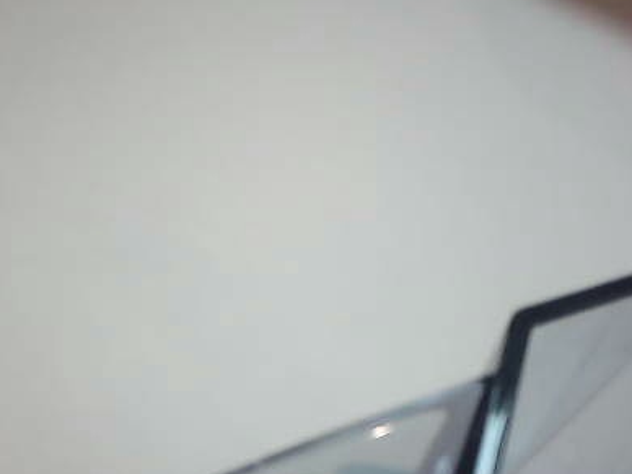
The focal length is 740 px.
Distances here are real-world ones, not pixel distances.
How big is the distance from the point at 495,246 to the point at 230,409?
0.491 feet

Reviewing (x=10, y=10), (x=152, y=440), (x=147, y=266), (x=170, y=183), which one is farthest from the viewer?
(x=10, y=10)

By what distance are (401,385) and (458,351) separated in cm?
3.0

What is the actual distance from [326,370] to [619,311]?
5.11 inches

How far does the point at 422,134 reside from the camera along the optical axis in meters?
0.415

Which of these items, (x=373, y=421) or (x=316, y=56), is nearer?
(x=373, y=421)

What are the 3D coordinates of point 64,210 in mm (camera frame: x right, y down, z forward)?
(-122, -13, 354)

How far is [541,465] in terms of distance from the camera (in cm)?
26.4

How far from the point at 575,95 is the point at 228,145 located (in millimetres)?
205

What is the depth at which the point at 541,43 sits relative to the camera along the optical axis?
0.495 metres

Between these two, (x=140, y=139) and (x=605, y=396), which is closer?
(x=605, y=396)

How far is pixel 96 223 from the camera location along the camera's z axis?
0.349 metres

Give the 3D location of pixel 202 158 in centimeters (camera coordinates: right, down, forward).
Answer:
(-6.0, -4.1, 39.0)

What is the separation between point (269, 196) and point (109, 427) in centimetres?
14.8

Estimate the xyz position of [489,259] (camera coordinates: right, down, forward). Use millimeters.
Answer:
(78, 11, 343)

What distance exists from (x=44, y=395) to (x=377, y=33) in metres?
0.327

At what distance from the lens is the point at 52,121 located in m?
0.410

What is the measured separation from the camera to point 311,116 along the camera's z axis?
0.424 metres

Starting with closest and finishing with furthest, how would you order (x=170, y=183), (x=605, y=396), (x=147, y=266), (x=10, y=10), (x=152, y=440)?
(x=152, y=440)
(x=605, y=396)
(x=147, y=266)
(x=170, y=183)
(x=10, y=10)

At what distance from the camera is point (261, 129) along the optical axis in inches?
16.25

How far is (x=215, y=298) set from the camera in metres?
0.317

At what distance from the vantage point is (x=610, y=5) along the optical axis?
0.536 metres

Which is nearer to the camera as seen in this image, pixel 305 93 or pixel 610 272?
pixel 610 272
